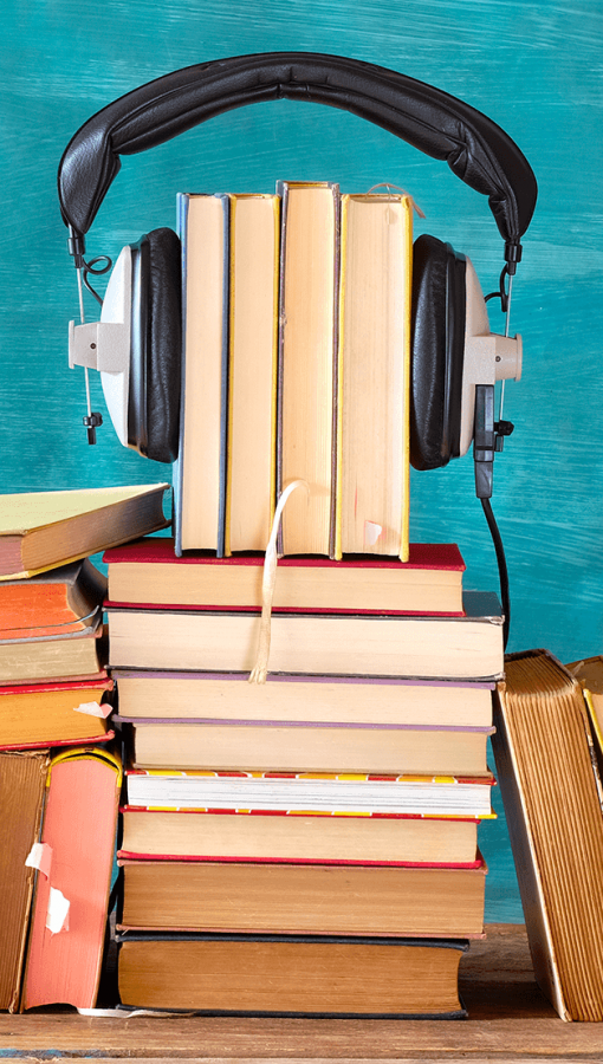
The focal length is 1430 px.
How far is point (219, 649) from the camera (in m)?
0.744
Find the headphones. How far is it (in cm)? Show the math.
Pixel: (157, 254)
Endpoints: (65, 222), (516, 265)
Apparent size = √((516 − 65)² + (265 − 222)²) = 453 px
True size ≈ 23.8 cm
Depth = focal length × true size / apparent size = 1430 × 23.8 / 453 = 75.1 cm
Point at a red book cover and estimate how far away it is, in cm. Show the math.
Pixel: (292, 581)
Endpoints: (111, 577), (459, 584)
Apparent size = √((459 − 111)² + (584 − 577)²) = 348 px
True size ≈ 18.0 cm
Depth = focal length × true size / apparent size = 1430 × 18.0 / 348 = 74.0 cm
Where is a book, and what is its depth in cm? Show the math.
Pixel: (313, 642)
Endpoints: (111, 638), (501, 646)
Apparent size = √((501 − 111)² + (646 − 638)²) = 390 px
True size ≈ 20.2 cm
Depth = focal length × true size / apparent size = 1430 × 20.2 / 390 = 74.1 cm
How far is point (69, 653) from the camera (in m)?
0.749
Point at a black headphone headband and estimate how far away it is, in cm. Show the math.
Pixel: (310, 84)
Endpoints: (90, 119), (516, 144)
Apparent size = √((516 − 90)² + (144 − 119)²) = 427 px
True size ≈ 22.6 cm
Depth = focal length × true size / apparent size = 1430 × 22.6 / 427 = 75.7 cm
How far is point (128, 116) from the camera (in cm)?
75.6
